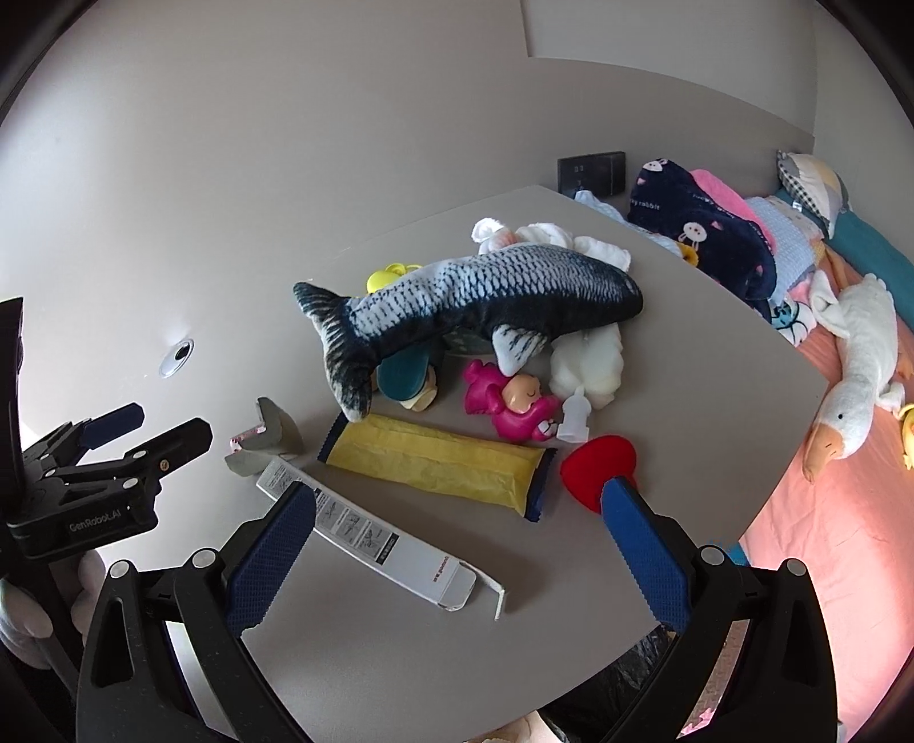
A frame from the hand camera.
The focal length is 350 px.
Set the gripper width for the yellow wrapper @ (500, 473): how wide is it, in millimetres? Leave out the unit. 37
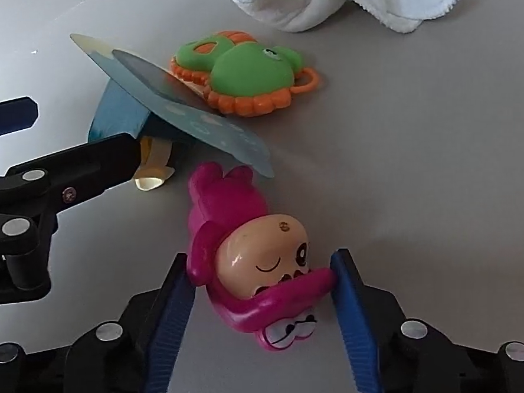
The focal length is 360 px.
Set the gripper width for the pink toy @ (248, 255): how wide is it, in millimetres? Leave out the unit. 35
